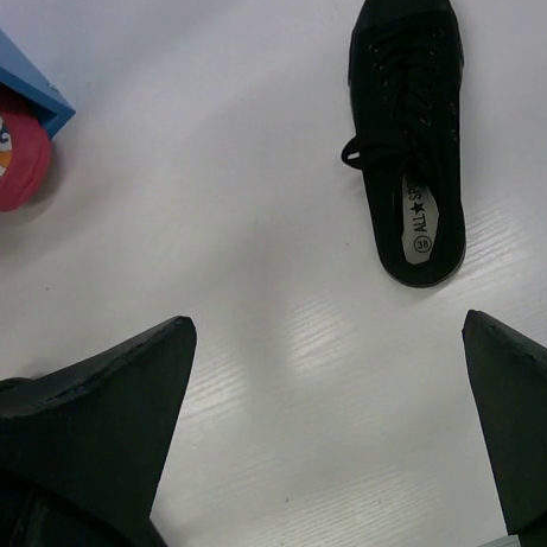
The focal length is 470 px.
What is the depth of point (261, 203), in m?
0.397
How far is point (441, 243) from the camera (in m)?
0.316
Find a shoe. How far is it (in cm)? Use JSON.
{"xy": [406, 51], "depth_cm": 33.4}
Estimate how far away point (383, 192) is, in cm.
32.1
